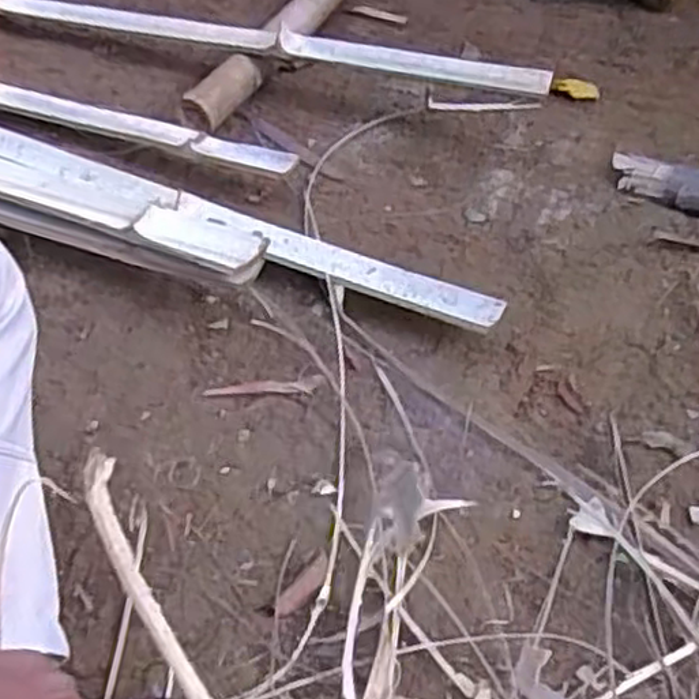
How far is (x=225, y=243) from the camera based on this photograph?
89.6cm

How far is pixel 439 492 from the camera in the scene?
80.7cm

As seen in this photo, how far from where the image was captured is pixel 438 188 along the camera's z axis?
113.7cm

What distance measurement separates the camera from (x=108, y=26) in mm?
1415

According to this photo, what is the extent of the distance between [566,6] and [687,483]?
42.04 inches

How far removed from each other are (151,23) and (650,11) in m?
0.868

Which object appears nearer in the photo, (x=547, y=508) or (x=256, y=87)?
(x=547, y=508)

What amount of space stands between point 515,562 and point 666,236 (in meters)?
0.518

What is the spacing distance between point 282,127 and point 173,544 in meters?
0.697

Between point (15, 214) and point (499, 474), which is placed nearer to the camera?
point (499, 474)

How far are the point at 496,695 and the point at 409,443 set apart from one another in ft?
0.837

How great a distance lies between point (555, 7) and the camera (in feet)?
5.072

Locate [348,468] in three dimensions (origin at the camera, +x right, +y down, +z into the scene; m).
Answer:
(0.001, 0.109, 0.829)

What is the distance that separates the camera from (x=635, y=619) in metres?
0.677

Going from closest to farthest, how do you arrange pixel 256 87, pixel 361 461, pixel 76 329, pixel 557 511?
pixel 557 511 < pixel 361 461 < pixel 76 329 < pixel 256 87

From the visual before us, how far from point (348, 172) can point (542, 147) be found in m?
0.282

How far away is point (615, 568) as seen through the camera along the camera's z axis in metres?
0.710

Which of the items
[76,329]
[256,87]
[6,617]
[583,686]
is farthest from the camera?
[256,87]

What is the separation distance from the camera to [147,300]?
968 millimetres

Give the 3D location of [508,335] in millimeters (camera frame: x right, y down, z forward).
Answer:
(170, -15, 920)

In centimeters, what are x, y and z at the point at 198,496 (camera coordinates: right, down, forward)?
(-12.8, 12.7, 79.0)

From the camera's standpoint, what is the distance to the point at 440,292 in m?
0.898

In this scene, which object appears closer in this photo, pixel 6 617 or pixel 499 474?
pixel 6 617
